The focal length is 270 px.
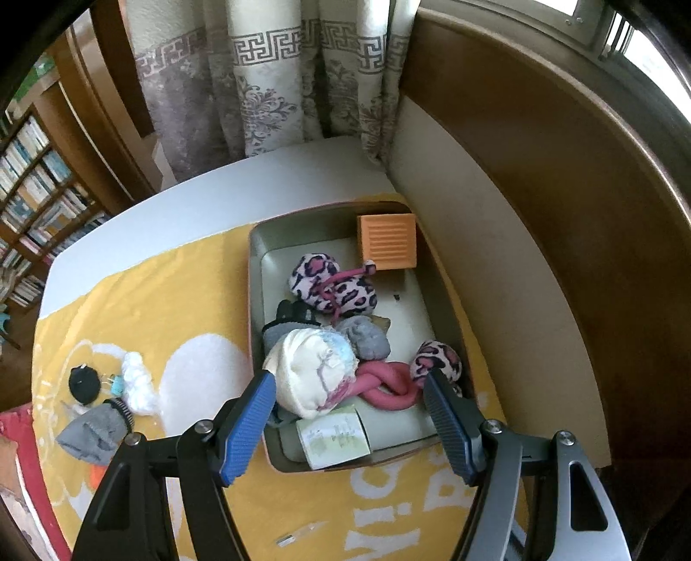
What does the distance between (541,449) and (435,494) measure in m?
0.200

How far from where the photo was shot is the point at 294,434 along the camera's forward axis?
0.226 m

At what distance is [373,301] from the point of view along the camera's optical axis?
254 millimetres

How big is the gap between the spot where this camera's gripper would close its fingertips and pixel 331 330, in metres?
0.068

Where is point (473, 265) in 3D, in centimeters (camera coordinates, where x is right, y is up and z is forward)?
(12.8, 4.0, 25.3)

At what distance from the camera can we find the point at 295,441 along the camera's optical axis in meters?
0.223

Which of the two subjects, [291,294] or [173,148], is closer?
[291,294]

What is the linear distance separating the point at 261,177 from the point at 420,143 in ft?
0.812

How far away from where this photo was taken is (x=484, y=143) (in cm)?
16.4

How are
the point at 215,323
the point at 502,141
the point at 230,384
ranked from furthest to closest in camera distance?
the point at 215,323 → the point at 230,384 → the point at 502,141

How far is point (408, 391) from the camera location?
0.740 feet

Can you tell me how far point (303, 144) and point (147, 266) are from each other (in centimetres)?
32.8

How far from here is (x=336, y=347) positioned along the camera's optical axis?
18.2 cm

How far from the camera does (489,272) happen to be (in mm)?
229

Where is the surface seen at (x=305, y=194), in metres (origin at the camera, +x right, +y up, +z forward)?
(-0.063, 0.156, 0.352)

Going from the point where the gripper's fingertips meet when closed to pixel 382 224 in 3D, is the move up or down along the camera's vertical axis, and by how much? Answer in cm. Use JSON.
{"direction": "up", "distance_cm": 10.9}

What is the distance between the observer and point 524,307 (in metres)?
0.191

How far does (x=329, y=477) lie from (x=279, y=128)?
0.475 metres

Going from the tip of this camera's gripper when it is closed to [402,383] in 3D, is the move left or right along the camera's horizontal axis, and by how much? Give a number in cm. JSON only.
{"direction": "right", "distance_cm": 4.8}

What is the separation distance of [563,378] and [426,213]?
0.247m

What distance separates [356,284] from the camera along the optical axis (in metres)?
0.247

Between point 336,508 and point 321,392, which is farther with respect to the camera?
point 336,508

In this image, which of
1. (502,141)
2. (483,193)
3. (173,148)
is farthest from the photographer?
(173,148)

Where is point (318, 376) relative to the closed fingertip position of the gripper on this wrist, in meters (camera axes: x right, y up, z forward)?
(-0.021, -0.014, 0.043)

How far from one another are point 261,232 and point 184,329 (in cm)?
14.5

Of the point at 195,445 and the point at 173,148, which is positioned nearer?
the point at 195,445

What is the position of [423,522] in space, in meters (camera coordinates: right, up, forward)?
(0.073, -0.217, 0.189)
